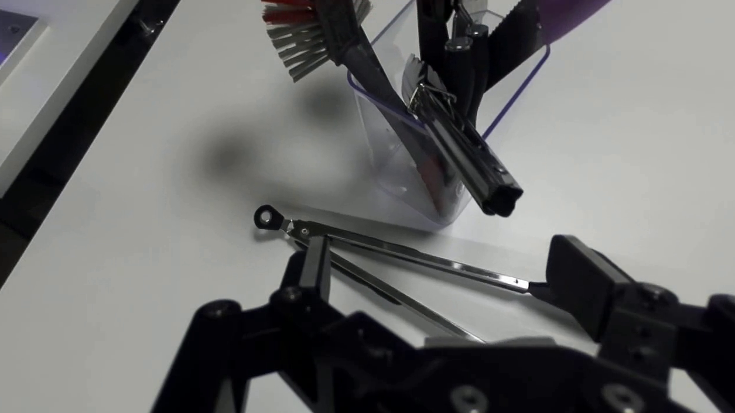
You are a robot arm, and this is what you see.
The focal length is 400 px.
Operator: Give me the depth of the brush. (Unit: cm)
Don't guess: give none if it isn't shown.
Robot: Around 24.4 cm.
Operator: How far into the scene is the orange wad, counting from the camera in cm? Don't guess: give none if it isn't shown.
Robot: none
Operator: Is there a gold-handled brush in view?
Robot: No.
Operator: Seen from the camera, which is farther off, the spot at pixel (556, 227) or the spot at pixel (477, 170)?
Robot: The spot at pixel (556, 227) is more distant.
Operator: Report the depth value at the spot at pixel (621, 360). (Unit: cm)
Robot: 8.5 cm, roughly.
